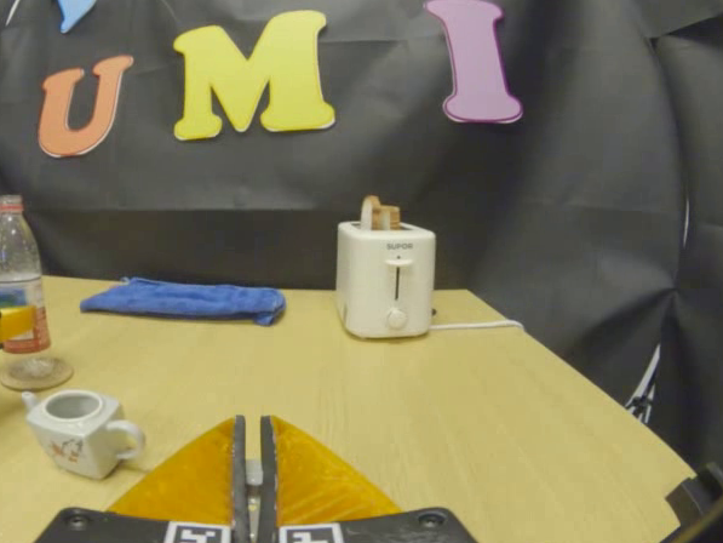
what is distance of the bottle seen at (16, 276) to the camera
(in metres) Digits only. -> 0.278
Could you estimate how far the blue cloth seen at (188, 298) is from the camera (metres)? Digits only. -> 0.596
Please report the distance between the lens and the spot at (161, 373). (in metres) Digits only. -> 0.378
